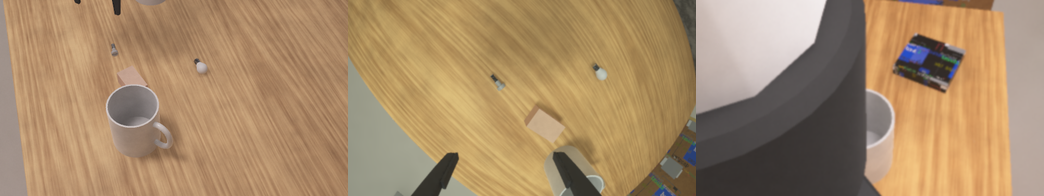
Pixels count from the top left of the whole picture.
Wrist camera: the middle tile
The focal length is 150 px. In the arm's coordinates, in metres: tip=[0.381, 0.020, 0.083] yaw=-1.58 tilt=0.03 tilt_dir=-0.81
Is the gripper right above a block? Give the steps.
Block: at (543, 124)
Spot straight below the gripper: (503, 105)
Gap right in the image ≈ 0.067 m
Gap up in the image ≈ -0.024 m
Image right, in the arm's axes = (cos(yaw), sin(yaw)) = (cos(-1.58), sin(-1.58)) = (-0.009, -1.000)
Image up, in the arm's axes = (-sin(yaw), cos(yaw)) = (1.000, -0.009)
Move = gap right × image right + gap up × image up = 0.067 × (-0.009, -1.000) + (-0.024) × (1.000, -0.009) = (-0.025, -0.067) m
Goal = tip + move = (0.381, 0.020) + (-0.025, -0.067) = (0.356, -0.047) m
Distance to move = √((-0.025)² + (-0.067)²) = 0.072 m
Lined up (within 0.02 m)? 0.072 ≥ 0.02, so no
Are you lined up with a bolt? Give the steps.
Bolt: at (497, 83)
Spot straight below the gripper: (503, 105)
Gap right in the image ≈ -0.008 m
Gap up in the image ≈ 0.041 m
Image right, in the arm's axes = (cos(yaw), sin(yaw)) = (cos(-1.58), sin(-1.58)) = (-0.009, -1.000)
Image up, in the arm's axes = (-sin(yaw), cos(yaw)) = (1.000, -0.009)
Move = gap right × image right + gap up × image up = -0.008 × (-0.009, -1.000) + 0.041 × (1.000, -0.009) = (0.041, 0.008) m
Goal = tip + move = (0.381, 0.020) + (0.041, 0.008) = (0.422, 0.028) m
Distance to move = √(0.041² + 0.008²) = 0.042 m
Lined up (within 0.02 m)? 0.042 ≥ 0.02, so no
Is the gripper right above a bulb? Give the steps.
Bulb: at (599, 71)
Spot straight below the gripper: (503, 105)
Gap right in the image ≈ 0.175 m
Gap up in the image ≈ 0.071 m
Image right, in the arm's axes = (cos(yaw), sin(yaw)) = (cos(-1.58), sin(-1.58)) = (-0.009, -1.000)
Image up, in the arm's axes = (-sin(yaw), cos(yaw)) = (1.000, -0.009)
Move = gap right × image right + gap up × image up = 0.175 × (-0.009, -1.000) + 0.071 × (1.000, -0.009) = (0.069, -0.176) m
Goal = tip + move = (0.381, 0.020) + (0.069, -0.176) = (0.450, -0.156) m
Distance to move = √(0.069² + (-0.176)²) = 0.189 m
Lined up (within 0.02 m)? 0.189 ≥ 0.02, so no
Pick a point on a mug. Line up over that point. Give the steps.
Mug: at (558, 184)
Spot straight below the gripper: (503, 105)
Gap right in the image ≈ 0.089 m
Gap up in the image ≈ -0.112 m
Image right, in the arm's axes = (cos(yaw), sin(yaw)) = (cos(-1.58), sin(-1.58)) = (-0.009, -1.000)
Image up, in the arm's axes = (-sin(yaw), cos(yaw)) = (1.000, -0.009)
Move = gap right × image right + gap up × image up = 0.089 × (-0.009, -1.000) + (-0.112) × (1.000, -0.009) = (-0.113, -0.088) m
Goal = tip + move = (0.381, 0.020) + (-0.113, -0.088) = (0.268, -0.068) m
Distance to move = √((-0.113)² + (-0.088)²) = 0.143 m
Already lined up (within 0.02 m)? 0.143 ≥ 0.02, so no
